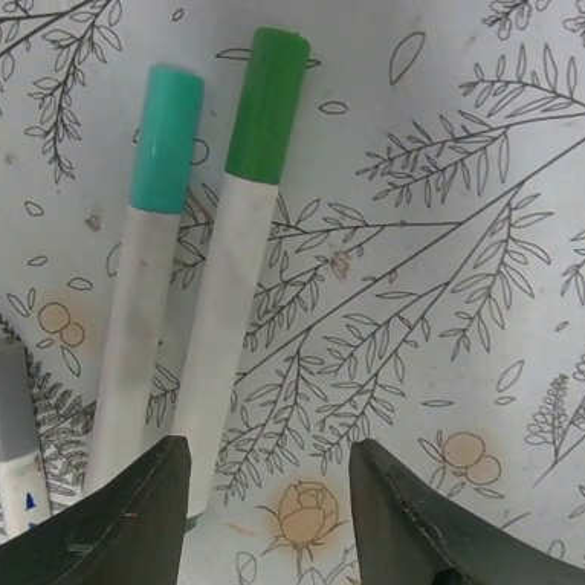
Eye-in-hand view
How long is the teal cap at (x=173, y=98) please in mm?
around 30 millimetres
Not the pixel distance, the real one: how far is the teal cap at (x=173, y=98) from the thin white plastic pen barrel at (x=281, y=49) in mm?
around 25 millimetres
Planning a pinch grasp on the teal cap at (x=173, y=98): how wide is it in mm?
around 12 millimetres
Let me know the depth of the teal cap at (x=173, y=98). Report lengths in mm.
around 142 millimetres
